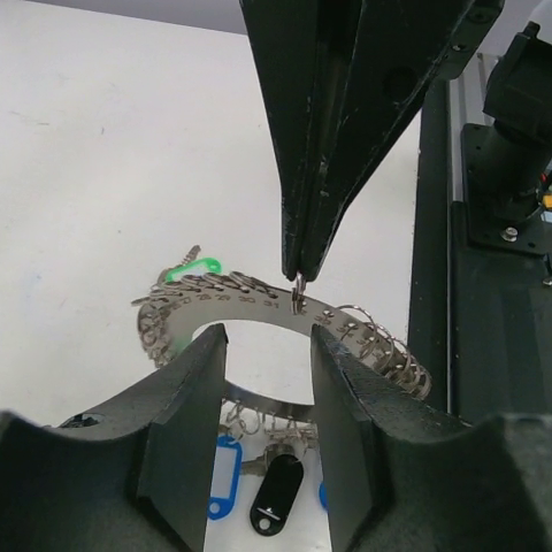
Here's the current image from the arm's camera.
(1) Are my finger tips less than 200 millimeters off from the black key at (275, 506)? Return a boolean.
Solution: true
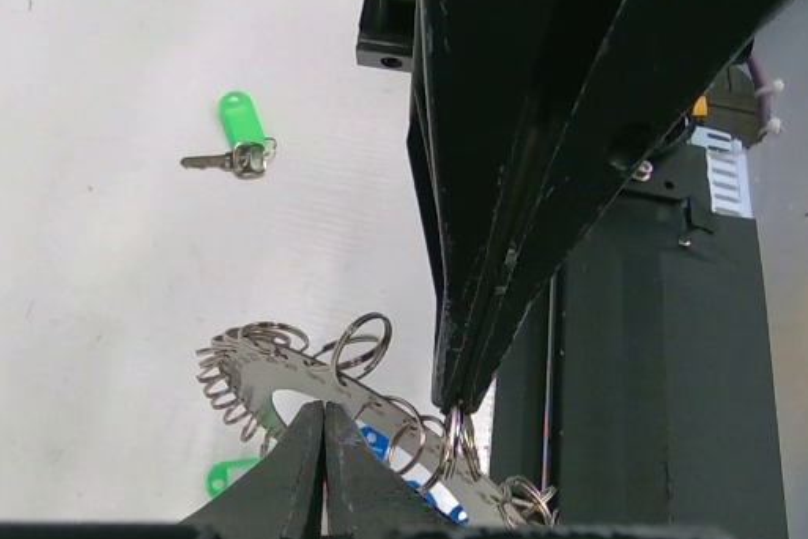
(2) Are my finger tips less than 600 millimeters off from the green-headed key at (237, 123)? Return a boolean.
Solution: true
